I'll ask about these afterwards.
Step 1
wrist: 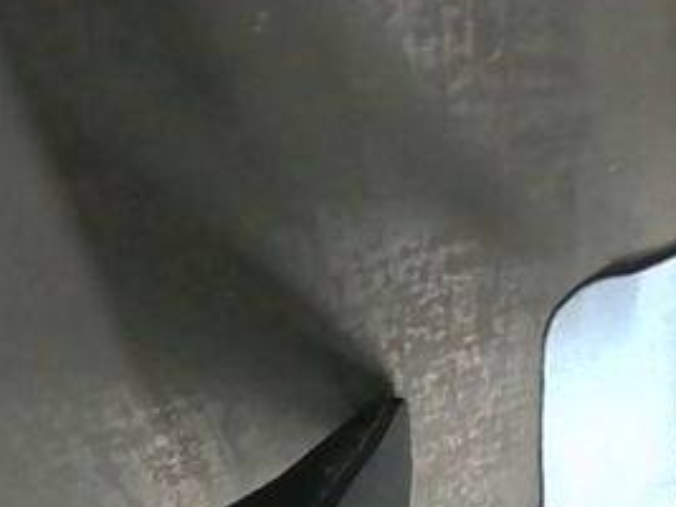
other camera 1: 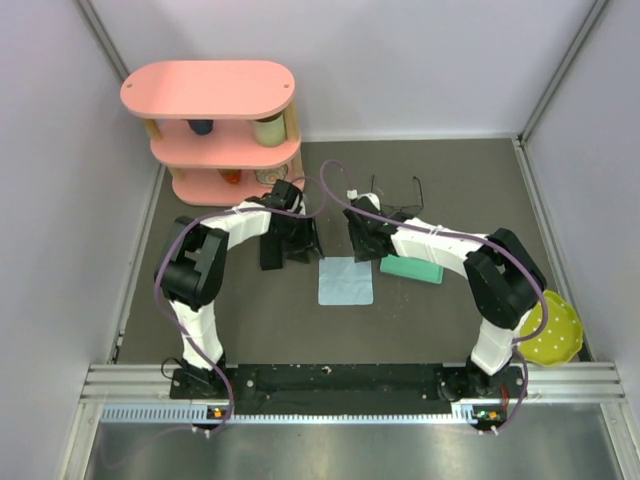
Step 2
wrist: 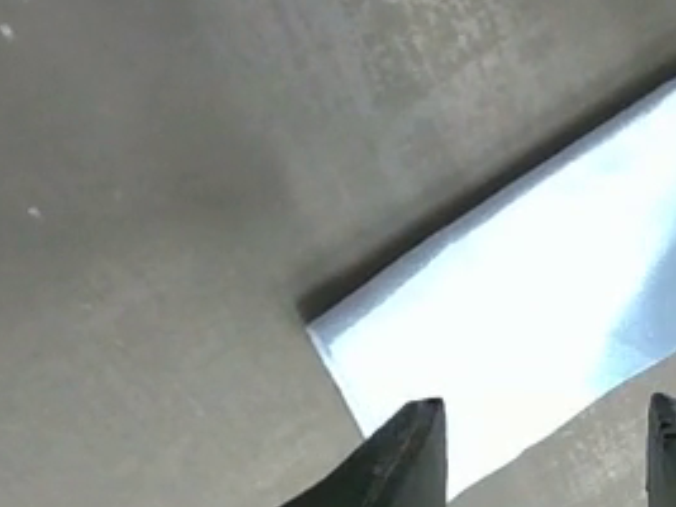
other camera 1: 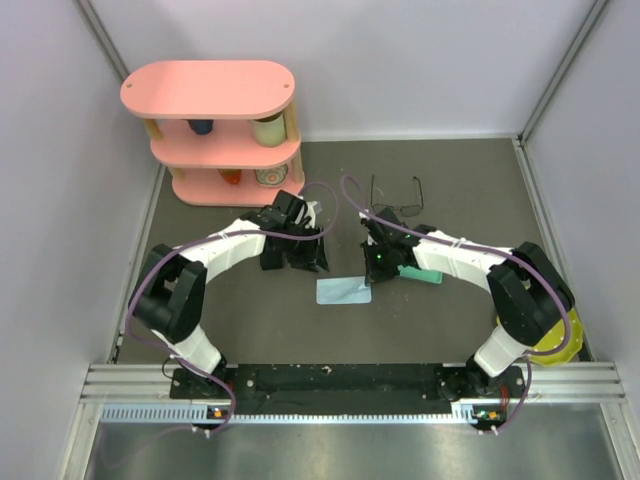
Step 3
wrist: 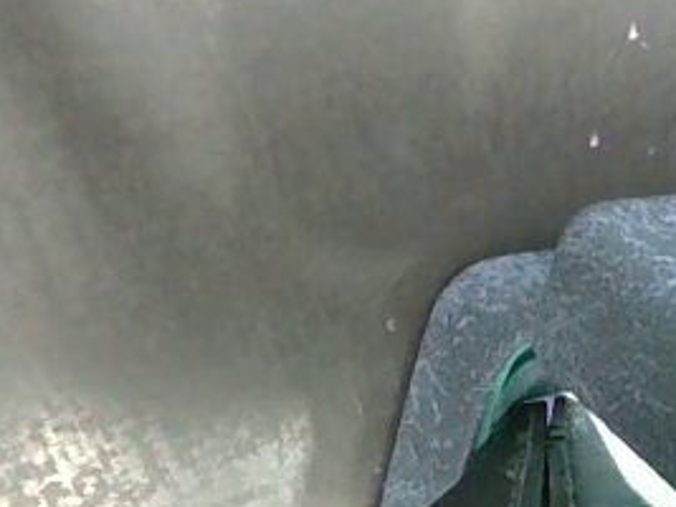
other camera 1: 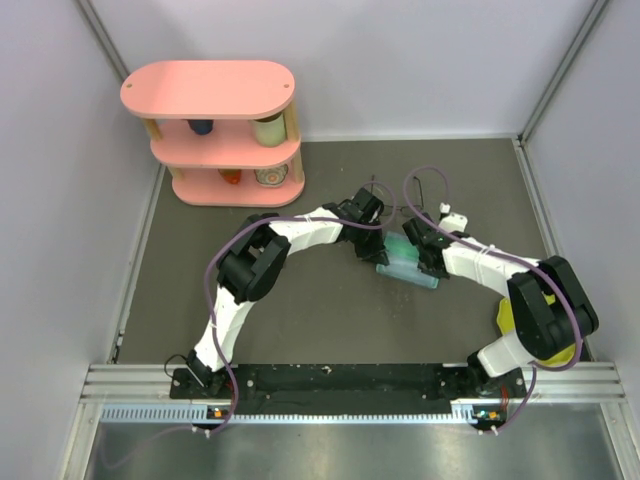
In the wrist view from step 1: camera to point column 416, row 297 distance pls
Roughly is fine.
14 cm
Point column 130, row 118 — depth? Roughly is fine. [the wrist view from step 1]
11 cm
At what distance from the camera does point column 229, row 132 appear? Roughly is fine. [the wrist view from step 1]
11 cm
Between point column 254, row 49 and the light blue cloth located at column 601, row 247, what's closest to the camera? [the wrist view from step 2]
point column 254, row 49
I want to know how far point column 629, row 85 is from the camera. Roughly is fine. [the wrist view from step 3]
12 cm
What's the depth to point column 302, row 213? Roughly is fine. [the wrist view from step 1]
12 cm
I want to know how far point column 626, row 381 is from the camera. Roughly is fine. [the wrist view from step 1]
17 cm
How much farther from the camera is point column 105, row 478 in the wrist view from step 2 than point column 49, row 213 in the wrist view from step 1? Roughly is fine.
8 cm
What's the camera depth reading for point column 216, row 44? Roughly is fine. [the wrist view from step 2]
16 cm
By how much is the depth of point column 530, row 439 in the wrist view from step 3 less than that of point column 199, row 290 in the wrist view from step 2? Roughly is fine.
6 cm
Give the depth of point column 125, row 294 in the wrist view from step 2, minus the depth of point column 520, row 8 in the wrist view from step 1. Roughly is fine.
6 cm
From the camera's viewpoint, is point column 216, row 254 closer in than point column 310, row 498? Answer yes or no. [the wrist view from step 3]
yes
